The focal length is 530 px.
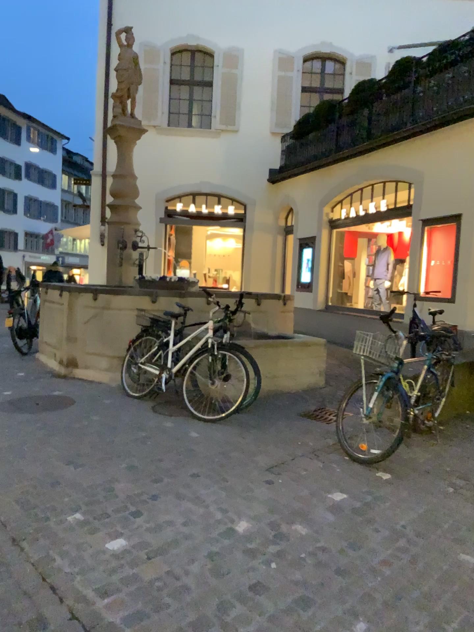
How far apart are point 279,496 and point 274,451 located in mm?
759

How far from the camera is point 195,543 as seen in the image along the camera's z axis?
264 centimetres

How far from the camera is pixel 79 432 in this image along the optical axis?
4246 mm

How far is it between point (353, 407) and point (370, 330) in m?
0.60

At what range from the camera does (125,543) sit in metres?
2.63

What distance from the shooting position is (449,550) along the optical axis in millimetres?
2613

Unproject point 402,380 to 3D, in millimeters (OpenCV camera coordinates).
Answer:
(1186, 507, 3756)

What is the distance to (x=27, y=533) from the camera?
2.72m

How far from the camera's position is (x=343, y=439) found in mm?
3961

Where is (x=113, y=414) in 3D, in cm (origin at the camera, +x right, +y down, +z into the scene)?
(-109, 94, 471)

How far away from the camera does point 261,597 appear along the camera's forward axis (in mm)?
2234

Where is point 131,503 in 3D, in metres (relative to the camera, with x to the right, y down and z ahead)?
(-0.61, 1.13, 3.06)

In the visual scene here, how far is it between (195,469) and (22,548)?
127 cm

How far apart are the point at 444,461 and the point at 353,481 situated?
32.4 inches

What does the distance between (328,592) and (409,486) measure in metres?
1.32

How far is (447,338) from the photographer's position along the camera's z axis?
13.6 feet

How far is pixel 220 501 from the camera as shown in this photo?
3.12 metres
